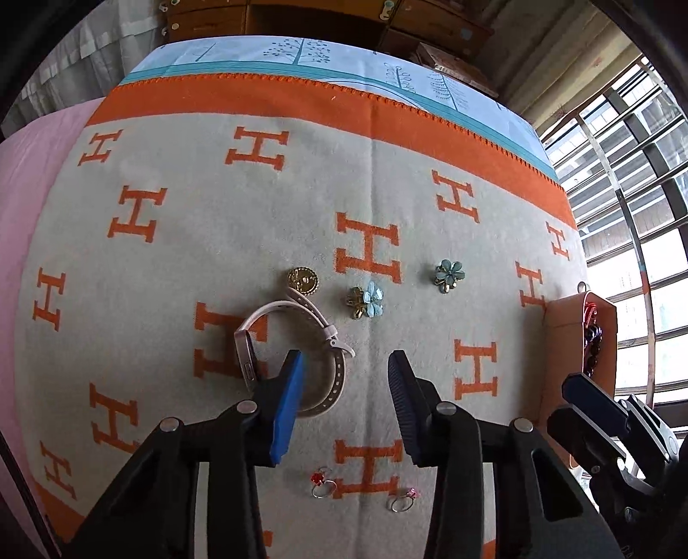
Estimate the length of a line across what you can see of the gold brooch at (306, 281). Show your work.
Physical size ≈ 2.0 cm
Edge pixels: (288, 272), (318, 287)
Apparent size = √((318 - 288)² + (287 - 272)²) = 34 px
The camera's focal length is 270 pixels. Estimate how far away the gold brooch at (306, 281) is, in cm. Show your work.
Depth = focal length × physical size / apparent size = 270 × 2.0 / 34 = 15.9 cm
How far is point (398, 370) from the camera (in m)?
0.104
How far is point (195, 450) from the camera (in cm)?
6.2
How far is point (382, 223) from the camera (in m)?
0.184
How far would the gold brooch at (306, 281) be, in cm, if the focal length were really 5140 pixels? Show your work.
Depth = focal length × physical size / apparent size = 5140 × 2.0 / 34 = 302.4 cm
